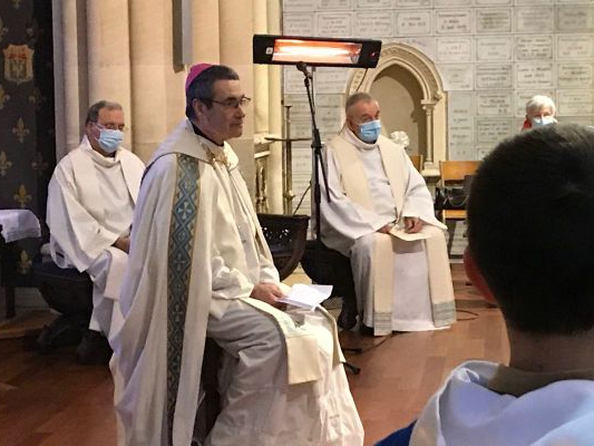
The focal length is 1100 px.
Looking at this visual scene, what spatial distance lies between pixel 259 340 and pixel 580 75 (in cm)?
791

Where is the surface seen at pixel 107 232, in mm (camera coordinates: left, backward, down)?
(1038, -6023, 52)

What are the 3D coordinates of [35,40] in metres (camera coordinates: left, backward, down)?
(1.66, -6.97, -1.16)

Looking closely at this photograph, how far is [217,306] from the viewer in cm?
391

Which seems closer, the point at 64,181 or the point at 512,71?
the point at 64,181

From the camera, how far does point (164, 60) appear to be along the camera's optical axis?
691 cm

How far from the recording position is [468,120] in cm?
1106

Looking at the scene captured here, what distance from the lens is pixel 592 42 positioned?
35.9 ft

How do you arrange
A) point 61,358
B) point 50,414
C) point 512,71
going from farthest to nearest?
point 512,71, point 61,358, point 50,414

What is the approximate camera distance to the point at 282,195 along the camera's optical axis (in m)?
10.1

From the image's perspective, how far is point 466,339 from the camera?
648 cm

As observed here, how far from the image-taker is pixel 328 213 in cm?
700

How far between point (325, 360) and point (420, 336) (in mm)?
2802

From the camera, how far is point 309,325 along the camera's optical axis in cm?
402

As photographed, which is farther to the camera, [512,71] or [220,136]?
[512,71]

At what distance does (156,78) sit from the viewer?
6.82 metres

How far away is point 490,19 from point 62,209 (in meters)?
6.26

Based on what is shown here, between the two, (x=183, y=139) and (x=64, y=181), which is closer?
(x=183, y=139)

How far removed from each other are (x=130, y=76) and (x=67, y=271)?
1.44 metres

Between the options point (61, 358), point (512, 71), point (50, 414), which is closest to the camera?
point (50, 414)

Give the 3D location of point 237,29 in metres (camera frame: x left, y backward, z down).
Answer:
(0.41, -7.70, -1.35)

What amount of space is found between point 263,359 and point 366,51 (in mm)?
2576

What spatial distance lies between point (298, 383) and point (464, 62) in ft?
25.4
